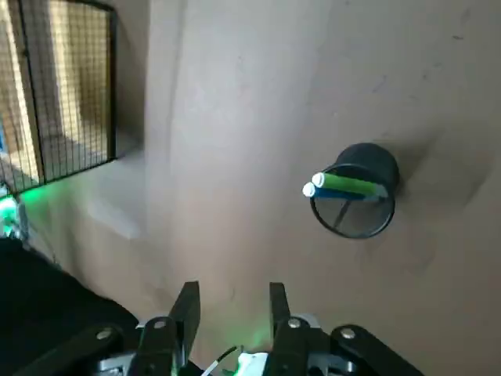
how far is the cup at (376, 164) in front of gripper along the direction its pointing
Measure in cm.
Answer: ~19.4cm
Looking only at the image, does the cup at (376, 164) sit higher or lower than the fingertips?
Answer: higher
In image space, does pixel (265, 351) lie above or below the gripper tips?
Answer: below
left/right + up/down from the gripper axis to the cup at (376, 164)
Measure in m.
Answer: 0.148m to the right / 0.060m up
